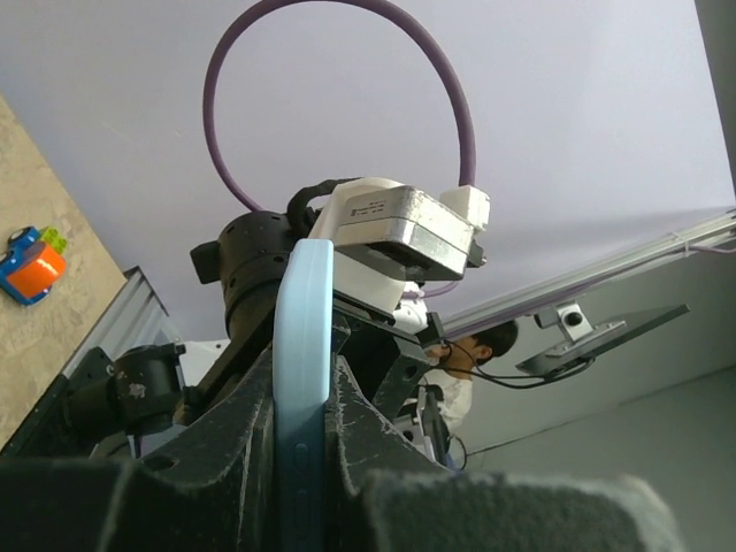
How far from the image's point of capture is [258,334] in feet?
0.704

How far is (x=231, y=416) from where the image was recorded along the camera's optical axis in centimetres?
9.1

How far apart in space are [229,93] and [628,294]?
267.4 cm

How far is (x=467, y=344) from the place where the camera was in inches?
68.56

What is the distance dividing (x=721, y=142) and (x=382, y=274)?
0.785 metres

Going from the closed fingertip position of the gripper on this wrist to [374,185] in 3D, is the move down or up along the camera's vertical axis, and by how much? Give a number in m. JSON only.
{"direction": "up", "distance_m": 0.060}

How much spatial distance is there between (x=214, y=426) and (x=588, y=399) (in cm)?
338.5

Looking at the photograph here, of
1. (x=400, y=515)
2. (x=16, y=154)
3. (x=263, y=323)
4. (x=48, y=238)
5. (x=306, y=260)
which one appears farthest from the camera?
(x=16, y=154)

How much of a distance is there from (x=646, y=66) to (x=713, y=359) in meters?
2.968

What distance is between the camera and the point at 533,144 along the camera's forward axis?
2.469 feet

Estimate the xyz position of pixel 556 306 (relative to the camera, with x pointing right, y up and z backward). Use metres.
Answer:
(0.307, -0.050, -0.835)

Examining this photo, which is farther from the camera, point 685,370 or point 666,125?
point 685,370

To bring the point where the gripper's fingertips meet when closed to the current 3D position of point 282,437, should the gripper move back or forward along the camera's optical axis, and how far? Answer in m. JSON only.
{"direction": "back", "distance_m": 0.051}

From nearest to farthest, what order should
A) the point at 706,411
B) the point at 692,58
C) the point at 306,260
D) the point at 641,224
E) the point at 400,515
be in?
the point at 400,515 → the point at 306,260 → the point at 692,58 → the point at 641,224 → the point at 706,411

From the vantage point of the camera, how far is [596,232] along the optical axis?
2.690 ft

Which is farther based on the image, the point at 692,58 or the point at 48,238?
the point at 692,58

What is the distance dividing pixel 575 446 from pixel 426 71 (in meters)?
2.926

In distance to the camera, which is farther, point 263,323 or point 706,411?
point 706,411

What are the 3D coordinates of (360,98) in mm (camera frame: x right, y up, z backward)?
(-12, 250, -697)

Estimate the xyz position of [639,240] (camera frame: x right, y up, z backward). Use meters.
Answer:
(0.438, 0.056, -0.829)

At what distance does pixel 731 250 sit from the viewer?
2.672ft

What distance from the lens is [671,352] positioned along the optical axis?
117.99 inches

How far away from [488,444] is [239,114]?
9.764ft

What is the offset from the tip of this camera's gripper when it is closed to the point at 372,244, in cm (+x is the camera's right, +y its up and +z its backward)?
(2.0, 3.7, -3.7)

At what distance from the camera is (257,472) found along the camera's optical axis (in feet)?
0.214

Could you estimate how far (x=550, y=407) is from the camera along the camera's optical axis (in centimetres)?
309.8

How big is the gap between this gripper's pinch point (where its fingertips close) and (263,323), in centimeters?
7.2
